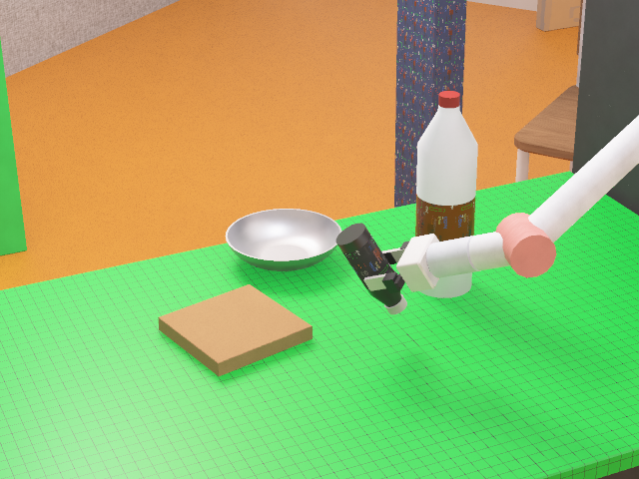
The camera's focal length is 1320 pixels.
Question: Check whether the distance from the camera to the spot at pixel (316, 256) is below 4 m.
Answer: yep

Question: how far away is the bottle @ (446, 185) from the camera in this shot
In m, please.
Answer: 1.91 m

Question: Can you tell if the box @ (235, 329) is closer to the camera than the bowl @ (283, 239)?
Answer: yep

Question: Which has the larger distance to the camera, the spot at pixel (511, 262) or the spot at pixel (489, 287)?
Answer: the spot at pixel (489, 287)

Question: How far would I have to move to get from the bowl @ (283, 239) to the bottle @ (446, 185) in a straight line in m?
Answer: 0.36 m

